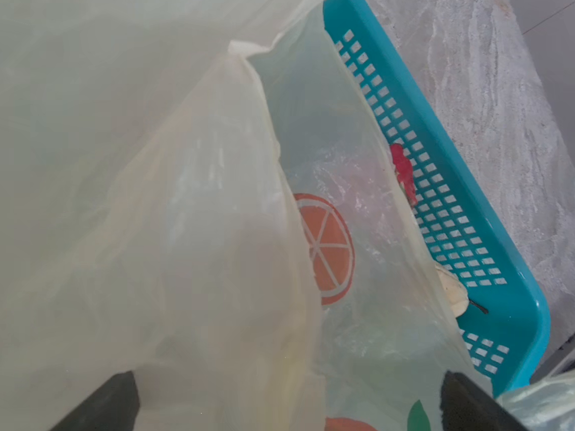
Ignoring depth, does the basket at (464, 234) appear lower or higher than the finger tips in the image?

Higher.

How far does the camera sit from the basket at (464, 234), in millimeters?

About 323 millimetres.

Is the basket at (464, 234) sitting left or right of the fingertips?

Right!

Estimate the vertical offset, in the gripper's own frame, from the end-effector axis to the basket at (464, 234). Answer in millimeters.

95 millimetres down.

